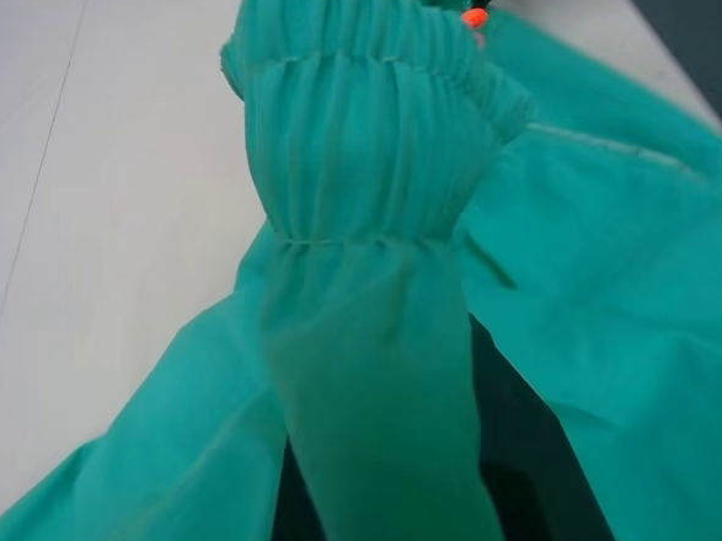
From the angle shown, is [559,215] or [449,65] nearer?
[449,65]

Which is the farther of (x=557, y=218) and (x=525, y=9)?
(x=525, y=9)

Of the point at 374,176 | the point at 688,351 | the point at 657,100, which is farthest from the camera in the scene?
the point at 657,100

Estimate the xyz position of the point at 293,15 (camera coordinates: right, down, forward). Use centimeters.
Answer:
(-1.0, -3.6, 6.8)

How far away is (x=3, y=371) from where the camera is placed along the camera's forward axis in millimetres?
239

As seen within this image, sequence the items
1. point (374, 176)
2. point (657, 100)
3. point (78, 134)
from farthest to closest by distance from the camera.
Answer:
1. point (78, 134)
2. point (657, 100)
3. point (374, 176)

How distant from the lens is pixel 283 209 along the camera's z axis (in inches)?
2.73

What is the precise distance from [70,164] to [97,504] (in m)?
0.224

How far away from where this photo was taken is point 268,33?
0.068 m

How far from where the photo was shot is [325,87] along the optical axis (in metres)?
0.067

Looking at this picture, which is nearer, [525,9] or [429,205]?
[429,205]

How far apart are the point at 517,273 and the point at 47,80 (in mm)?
389

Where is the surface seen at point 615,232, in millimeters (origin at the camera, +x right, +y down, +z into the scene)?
(90, -13, 170)

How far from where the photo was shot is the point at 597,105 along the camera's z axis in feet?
0.666

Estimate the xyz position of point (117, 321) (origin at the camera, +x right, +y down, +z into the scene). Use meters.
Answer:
(-0.118, 0.025, 0.233)

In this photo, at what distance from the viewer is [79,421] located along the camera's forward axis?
211mm

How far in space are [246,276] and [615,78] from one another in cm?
18.3

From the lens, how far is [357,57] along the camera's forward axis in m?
0.068

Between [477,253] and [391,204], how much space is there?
0.398 ft

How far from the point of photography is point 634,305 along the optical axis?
0.155 metres

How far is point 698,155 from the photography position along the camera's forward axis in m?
0.181

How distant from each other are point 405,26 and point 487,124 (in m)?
0.019
